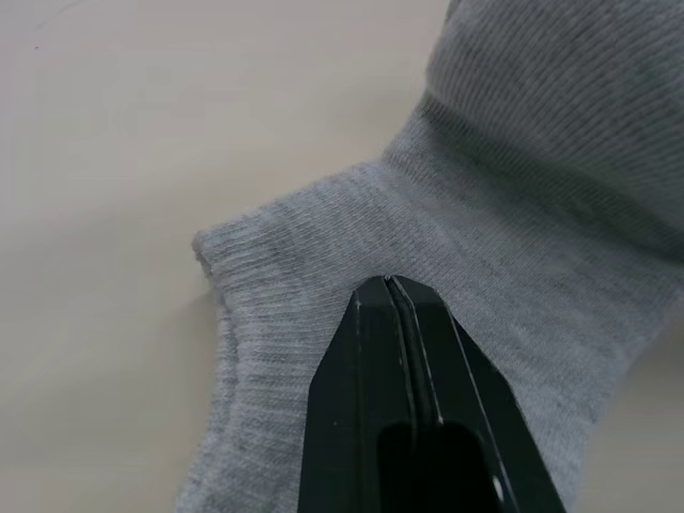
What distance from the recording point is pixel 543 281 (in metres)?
0.097

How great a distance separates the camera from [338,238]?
0.099m

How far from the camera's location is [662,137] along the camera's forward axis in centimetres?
7.3

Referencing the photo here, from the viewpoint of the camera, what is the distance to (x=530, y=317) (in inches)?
3.69

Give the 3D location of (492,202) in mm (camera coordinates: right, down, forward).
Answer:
(38, -13, 105)

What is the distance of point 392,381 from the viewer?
0.202 feet

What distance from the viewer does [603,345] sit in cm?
9.4

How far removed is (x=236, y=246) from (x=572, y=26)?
0.076m

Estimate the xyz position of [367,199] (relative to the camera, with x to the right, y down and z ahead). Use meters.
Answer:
(0.007, -0.014, 0.103)

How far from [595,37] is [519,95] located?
0.64 inches

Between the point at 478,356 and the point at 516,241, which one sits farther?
the point at 516,241

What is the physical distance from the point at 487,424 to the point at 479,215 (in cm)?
5.8

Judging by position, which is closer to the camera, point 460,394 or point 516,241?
point 460,394

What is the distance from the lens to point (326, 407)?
6.1cm

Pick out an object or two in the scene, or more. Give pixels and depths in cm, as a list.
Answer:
- ribbed cloth (512, 192): 10.5 cm

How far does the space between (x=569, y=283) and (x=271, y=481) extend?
0.253 ft

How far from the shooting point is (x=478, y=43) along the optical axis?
3.22 inches

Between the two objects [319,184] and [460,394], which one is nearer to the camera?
[460,394]
